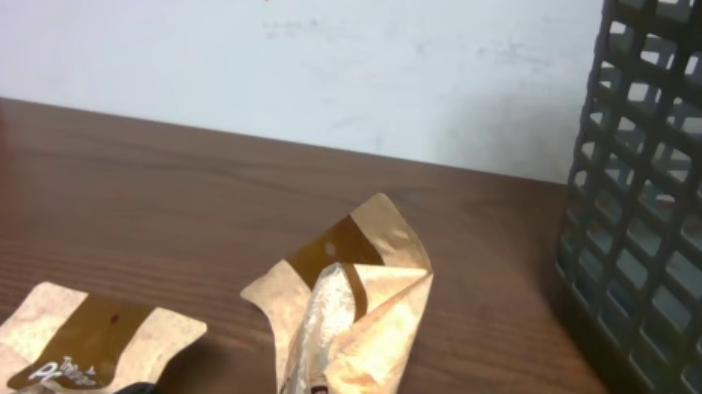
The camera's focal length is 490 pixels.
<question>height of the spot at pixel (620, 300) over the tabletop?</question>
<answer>about 2.4 in</answer>
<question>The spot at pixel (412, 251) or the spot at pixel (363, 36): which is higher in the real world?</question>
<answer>the spot at pixel (363, 36)</answer>
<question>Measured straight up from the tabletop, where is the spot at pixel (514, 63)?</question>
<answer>about 5.3 in</answer>
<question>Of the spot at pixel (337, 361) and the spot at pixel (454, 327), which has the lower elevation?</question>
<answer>the spot at pixel (454, 327)</answer>
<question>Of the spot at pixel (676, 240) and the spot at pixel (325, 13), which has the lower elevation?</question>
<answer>the spot at pixel (676, 240)</answer>
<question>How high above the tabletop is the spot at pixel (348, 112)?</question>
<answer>about 2.0 in</answer>
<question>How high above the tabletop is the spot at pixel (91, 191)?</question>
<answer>about 0.0 in</answer>
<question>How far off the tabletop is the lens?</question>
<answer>about 9.6 in</answer>
